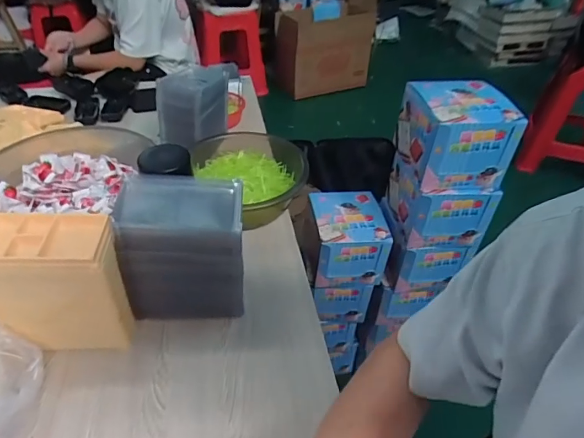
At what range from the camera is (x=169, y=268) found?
1.610 ft

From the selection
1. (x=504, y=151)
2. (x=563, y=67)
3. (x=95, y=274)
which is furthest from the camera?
(x=563, y=67)

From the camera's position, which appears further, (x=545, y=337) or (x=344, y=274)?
(x=344, y=274)

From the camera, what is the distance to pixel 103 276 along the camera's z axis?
429 millimetres

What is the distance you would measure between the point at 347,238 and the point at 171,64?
129.2cm

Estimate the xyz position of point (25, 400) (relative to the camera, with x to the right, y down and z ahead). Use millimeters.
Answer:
(-283, 192, 431)

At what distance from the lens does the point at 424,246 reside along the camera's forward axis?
0.880 meters

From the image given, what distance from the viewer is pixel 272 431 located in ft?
1.484

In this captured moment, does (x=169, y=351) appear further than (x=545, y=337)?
Yes

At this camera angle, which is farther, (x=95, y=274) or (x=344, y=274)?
(x=344, y=274)

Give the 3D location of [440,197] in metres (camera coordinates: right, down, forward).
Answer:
(0.271, -0.040, 0.810)

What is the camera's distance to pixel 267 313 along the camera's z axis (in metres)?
0.563

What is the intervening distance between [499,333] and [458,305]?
0.144 feet

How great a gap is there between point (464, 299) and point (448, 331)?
1.18 inches

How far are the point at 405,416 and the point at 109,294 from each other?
1.037 ft

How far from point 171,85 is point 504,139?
578mm

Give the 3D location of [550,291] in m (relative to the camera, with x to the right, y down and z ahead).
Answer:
(0.153, 0.043, 0.268)

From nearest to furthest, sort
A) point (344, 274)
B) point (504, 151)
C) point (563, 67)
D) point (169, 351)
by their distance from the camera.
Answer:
point (169, 351) < point (504, 151) < point (344, 274) < point (563, 67)

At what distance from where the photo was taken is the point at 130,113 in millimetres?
998

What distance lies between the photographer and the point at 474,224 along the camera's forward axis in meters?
0.853

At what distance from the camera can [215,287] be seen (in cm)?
51.6

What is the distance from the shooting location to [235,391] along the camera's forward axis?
0.486 metres

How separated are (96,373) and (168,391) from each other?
0.095 metres
